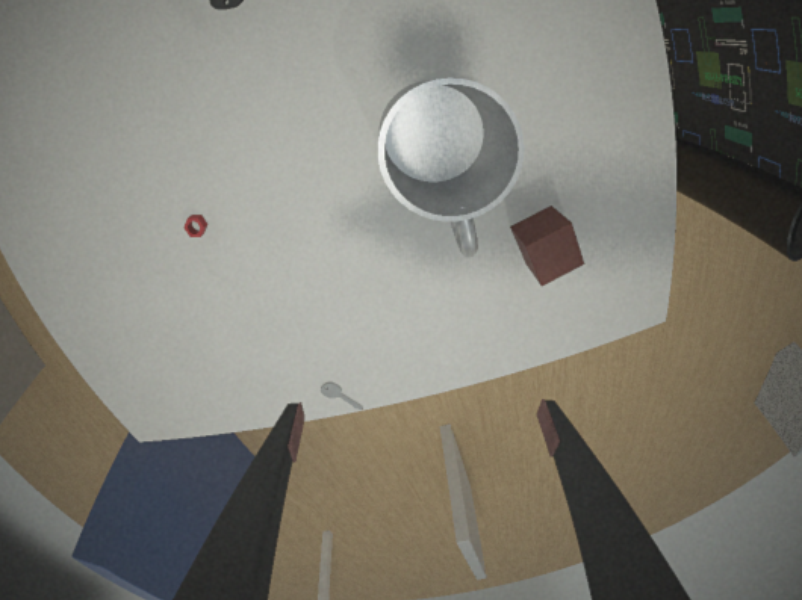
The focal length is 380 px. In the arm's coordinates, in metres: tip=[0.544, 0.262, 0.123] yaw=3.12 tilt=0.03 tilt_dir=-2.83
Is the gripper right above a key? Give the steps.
Key: pixel (336, 392)
Where the gripper would land: (399, 220)
Error right in the picture ≈ -0.060 m
Error up in the picture ≈ -0.172 m
Picture right, in the arm's axes = (cos(yaw), sin(yaw)) = (cos(3.12), sin(3.12)) = (-1.000, 0.022)
Picture up, in the arm's axes = (-sin(yaw), cos(yaw)) = (-0.022, -1.000)
Move = error right × picture right + error up × picture up = -0.060 × (-1.000, 0.022) + (-0.172) × (-0.022, -1.000) = (0.064, 0.171) m
New position = tip + move = (0.544, 0.262) + (0.064, 0.171) = (0.608, 0.433) m
Length of the move = √(0.064² + 0.171²) = 0.183 m
Lined up (within 0.02 m)? 0.183 ≥ 0.02, so no
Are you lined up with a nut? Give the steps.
Nut: pixel (191, 228)
Where the gripper would land: (399, 220)
Error right in the picture ≈ -0.163 m
Error up in the picture ≈ 0.000 m
Picture right, in the arm's axes = (cos(yaw), sin(yaw)) = (cos(3.12), sin(3.12)) = (-1.000, 0.022)
Picture up, in the arm's axes = (-sin(yaw), cos(yaw)) = (-0.022, -1.000)
Move = error right × picture right + error up × picture up = -0.163 × (-1.000, 0.022) + 0.000 × (-0.022, -1.000) = (0.163, -0.004) m
New position = tip + move = (0.544, 0.262) + (0.163, -0.004) = (0.707, 0.258) m
Length of the move = √(0.163² + (-0.004)²) = 0.163 m
Lined up (within 0.02 m)? 0.163 ≥ 0.02, so no
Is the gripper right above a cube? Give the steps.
Cube: pixel (548, 245)
Where the gripper would land: (399, 220)
Error right in the picture ≈ 0.101 m
Error up in the picture ≈ -0.004 m
Picture right, in the arm's axes = (cos(yaw), sin(yaw)) = (cos(3.12), sin(3.12)) = (-1.000, 0.022)
Picture up, in the arm's axes = (-sin(yaw), cos(yaw)) = (-0.022, -1.000)
Move = error right × picture right + error up × picture up = 0.101 × (-1.000, 0.022) + (-0.004) × (-0.022, -1.000) = (-0.101, 0.006) m
New position = tip + move = (0.544, 0.262) + (-0.101, 0.006) = (0.443, 0.268) m
Length of the move = √((-0.101)² + 0.006²) = 0.101 m
Lined up (within 0.02 m)? 0.101 ≥ 0.02, so no
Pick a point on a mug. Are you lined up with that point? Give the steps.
Mug: pixel (450, 153)
Where the gripper would land: (399, 220)
Error right in the picture ≈ 0.034 m
Error up in the picture ≈ 0.051 m
Picture right, in the arm's axes = (cos(yaw), sin(yaw)) = (cos(3.12), sin(3.12)) = (-1.000, 0.022)
Picture up, in the arm's axes = (-sin(yaw), cos(yaw)) = (-0.022, -1.000)
Move = error right × picture right + error up × picture up = 0.034 × (-1.000, 0.022) + 0.051 × (-0.022, -1.000) = (-0.035, -0.050) m
New position = tip + move = (0.544, 0.262) + (-0.035, -0.050) = (0.509, 0.212) m
Length of the move = √((-0.035)² + (-0.050)²) = 0.061 m
Lined up (within 0.02 m)? 0.061 ≥ 0.02, so no
